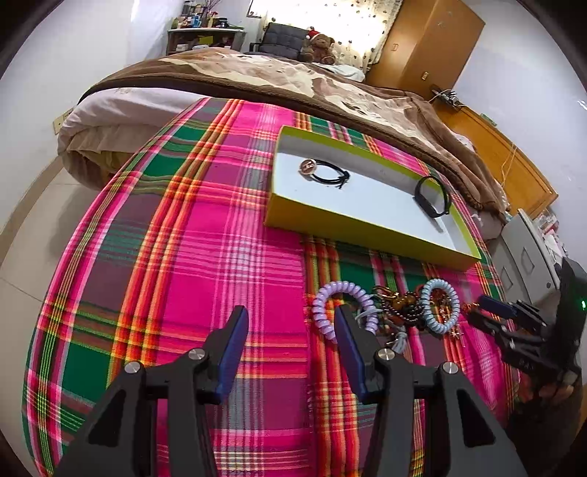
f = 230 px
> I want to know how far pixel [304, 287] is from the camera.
16.5 cm
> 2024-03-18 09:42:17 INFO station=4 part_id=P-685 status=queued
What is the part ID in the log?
The part ID is P-685.
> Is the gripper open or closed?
The gripper is open.
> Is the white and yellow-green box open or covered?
It is open, with no cover on it.
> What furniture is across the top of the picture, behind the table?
Bed
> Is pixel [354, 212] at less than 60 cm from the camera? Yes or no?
yes
